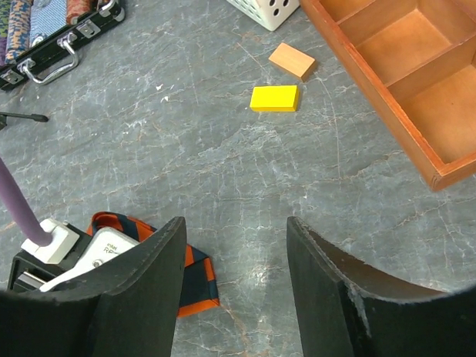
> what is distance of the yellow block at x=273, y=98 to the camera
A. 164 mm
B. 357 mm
B
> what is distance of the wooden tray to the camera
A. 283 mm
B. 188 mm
A
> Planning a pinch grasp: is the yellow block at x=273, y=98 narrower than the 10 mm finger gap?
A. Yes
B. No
B
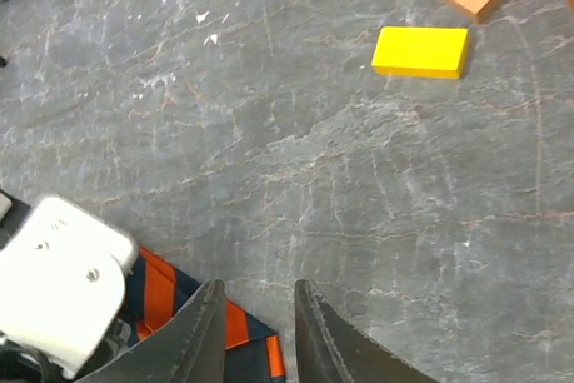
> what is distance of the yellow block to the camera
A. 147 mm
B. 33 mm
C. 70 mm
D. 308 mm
D
